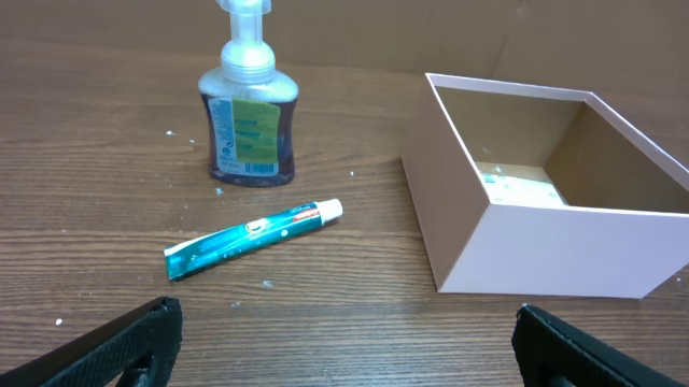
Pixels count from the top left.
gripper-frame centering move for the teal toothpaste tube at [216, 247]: Left: 0.098 meters, then down: 0.083 meters.
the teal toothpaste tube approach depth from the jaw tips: 0.152 meters.
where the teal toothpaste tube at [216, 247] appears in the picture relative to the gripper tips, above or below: Above.
